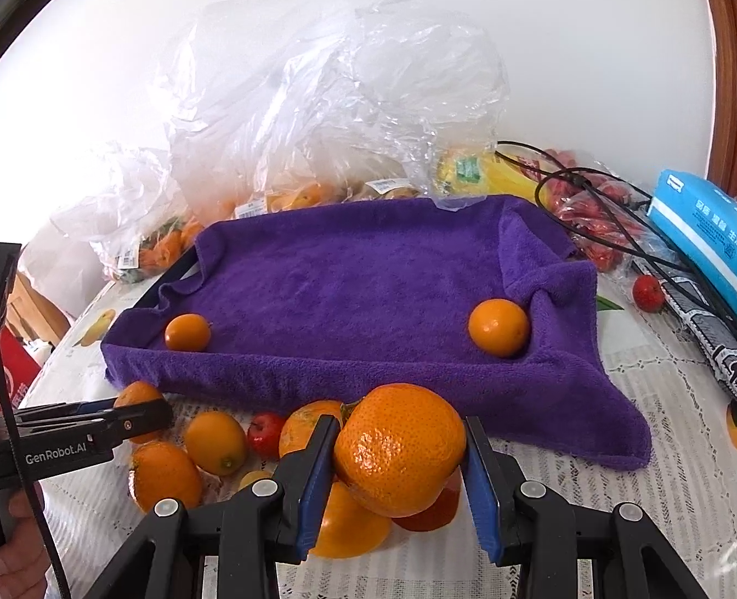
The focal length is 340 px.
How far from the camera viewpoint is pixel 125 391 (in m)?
0.167

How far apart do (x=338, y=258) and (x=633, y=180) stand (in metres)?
0.427

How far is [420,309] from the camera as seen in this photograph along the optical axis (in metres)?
0.227

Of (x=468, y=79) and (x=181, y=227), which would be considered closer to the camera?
(x=468, y=79)

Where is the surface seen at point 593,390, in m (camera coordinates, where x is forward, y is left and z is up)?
(0.120, -0.097, -0.038)

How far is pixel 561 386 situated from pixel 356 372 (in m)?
0.091

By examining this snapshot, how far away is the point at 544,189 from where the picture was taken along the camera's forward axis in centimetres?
27.9

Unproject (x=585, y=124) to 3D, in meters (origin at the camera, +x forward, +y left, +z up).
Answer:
(0.332, -0.272, 0.240)

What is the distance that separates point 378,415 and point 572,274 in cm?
13.8

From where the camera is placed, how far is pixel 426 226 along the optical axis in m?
0.308

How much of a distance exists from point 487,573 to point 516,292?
149 mm

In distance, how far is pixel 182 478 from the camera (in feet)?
0.429

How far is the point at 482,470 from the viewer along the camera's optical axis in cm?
7.8

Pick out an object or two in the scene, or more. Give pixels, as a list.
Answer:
- blue tissue pack (722,246)

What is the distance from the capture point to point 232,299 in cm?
28.7

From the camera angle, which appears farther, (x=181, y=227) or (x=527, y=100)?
(x=181, y=227)

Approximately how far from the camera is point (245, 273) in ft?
1.052

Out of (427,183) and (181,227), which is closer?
(427,183)
